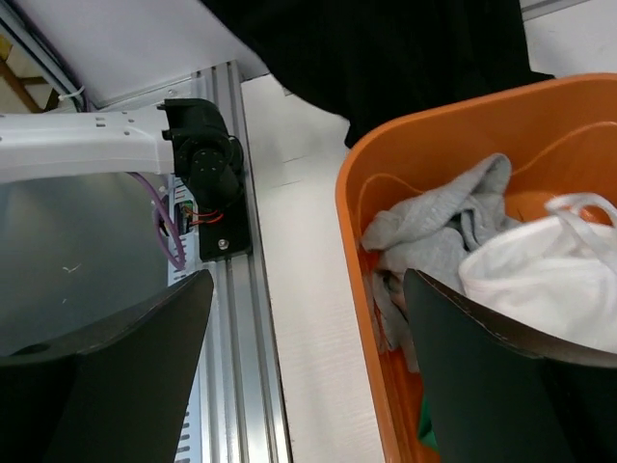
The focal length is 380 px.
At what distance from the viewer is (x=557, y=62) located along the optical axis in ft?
1.756

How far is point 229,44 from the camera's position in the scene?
67.2cm

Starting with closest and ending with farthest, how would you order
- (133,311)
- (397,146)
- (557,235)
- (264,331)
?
(133,311), (557,235), (397,146), (264,331)

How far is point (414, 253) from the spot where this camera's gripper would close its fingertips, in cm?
17.7

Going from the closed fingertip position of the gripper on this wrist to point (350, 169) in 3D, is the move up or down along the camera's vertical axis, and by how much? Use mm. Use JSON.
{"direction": "up", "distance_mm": 72}

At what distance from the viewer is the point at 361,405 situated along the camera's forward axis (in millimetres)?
371

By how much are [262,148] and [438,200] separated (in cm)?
33.7

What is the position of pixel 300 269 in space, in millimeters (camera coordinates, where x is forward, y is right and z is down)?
(458, -11, 40)

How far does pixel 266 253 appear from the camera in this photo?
0.480 metres

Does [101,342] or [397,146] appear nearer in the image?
[101,342]

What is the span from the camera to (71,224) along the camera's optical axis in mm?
574

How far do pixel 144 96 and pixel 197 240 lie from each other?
363mm

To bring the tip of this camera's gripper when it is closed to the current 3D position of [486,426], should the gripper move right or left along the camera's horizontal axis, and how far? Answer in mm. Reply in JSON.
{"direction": "right", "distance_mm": 40}

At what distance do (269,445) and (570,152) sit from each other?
0.408 metres

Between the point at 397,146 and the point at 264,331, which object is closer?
the point at 397,146

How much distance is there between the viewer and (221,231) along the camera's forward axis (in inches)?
19.56

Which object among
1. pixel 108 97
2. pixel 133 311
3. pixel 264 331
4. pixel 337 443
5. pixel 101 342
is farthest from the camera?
pixel 108 97

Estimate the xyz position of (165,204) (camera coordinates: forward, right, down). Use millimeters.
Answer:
(558, -214, -47)

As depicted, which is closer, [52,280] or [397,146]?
[397,146]

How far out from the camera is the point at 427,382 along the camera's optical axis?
123mm

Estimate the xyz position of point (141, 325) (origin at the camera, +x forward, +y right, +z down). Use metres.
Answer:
(0.092, -0.041, 0.022)

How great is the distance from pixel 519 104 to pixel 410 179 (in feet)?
0.369

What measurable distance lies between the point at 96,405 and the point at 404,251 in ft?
0.877

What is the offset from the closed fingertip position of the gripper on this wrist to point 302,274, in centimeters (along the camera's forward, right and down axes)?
(30.5, -0.8, 2.8)

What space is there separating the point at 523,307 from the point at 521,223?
91 millimetres

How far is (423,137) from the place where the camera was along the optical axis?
33.1 centimetres

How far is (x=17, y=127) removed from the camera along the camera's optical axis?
34.5cm
